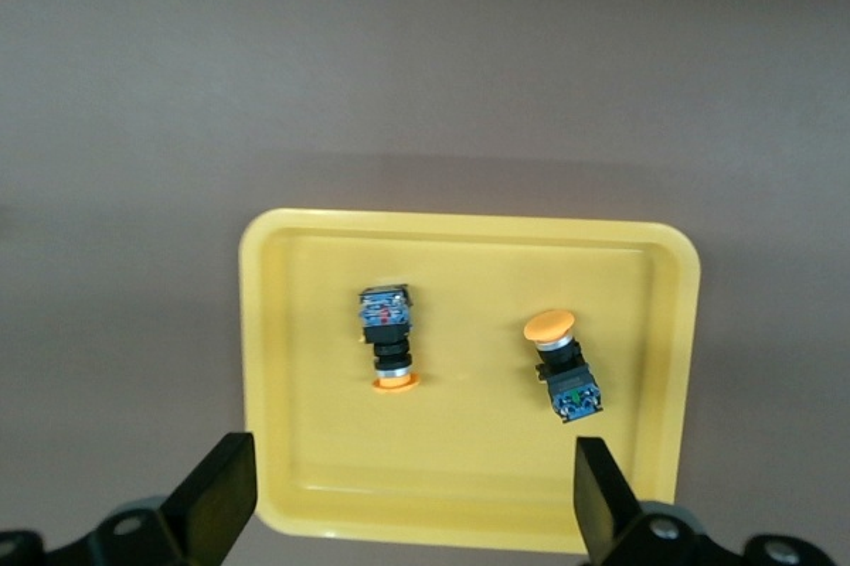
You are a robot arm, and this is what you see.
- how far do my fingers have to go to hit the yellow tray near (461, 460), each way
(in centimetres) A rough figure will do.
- My fingers reach the yellow tray once I move 2 cm right, 15 cm down and 27 cm forward.
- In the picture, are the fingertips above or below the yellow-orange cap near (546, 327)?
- In the picture, the fingertips are below the yellow-orange cap near (546, 327).
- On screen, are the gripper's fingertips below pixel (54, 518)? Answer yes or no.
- No.
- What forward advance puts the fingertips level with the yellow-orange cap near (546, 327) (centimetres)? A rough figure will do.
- Along where the gripper points, the separation between its tips and the yellow-orange cap near (546, 327) is 24 cm.
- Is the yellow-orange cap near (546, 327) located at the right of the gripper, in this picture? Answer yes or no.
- Yes.
